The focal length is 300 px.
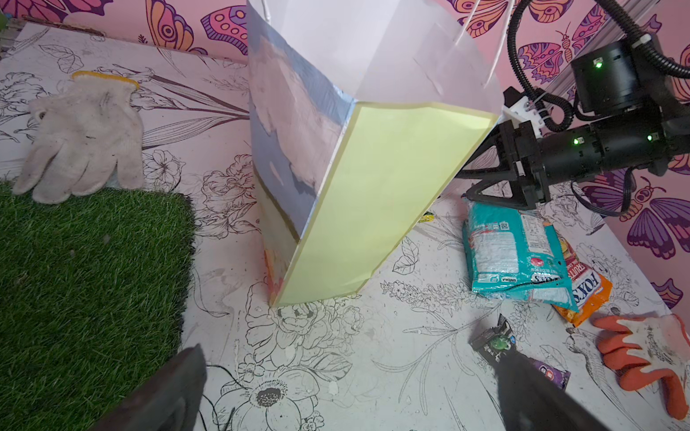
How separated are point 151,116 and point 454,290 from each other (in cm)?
50.0

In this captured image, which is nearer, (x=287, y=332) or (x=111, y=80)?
(x=287, y=332)

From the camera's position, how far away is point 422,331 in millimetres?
395

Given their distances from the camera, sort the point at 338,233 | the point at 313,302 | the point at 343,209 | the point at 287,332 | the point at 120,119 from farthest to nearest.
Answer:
the point at 120,119
the point at 313,302
the point at 287,332
the point at 338,233
the point at 343,209

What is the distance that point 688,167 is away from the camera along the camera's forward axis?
1.987ft

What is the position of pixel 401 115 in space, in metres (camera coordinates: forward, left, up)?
(0.177, -0.034, 0.057)

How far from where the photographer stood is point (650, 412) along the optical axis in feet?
1.478

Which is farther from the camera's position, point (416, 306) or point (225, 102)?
point (225, 102)

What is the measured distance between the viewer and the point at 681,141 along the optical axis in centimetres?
26.8

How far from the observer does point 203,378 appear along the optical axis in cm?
10.0

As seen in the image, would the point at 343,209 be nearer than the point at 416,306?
Yes

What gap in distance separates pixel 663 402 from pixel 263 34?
2.333 ft

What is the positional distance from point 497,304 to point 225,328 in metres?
0.382

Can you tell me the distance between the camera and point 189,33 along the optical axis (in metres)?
0.530

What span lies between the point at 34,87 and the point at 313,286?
1.458 feet

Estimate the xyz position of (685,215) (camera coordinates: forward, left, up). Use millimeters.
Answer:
(613, -710, 0)

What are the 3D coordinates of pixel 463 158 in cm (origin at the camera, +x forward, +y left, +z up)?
(21.9, -8.8, 4.0)

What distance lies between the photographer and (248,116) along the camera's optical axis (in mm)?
490

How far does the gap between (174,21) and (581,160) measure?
2.113ft

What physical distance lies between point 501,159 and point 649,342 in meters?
0.433

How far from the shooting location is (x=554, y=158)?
0.337m

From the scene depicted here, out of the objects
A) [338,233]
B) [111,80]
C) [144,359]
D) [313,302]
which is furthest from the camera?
[111,80]

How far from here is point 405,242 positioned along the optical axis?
46.3 cm
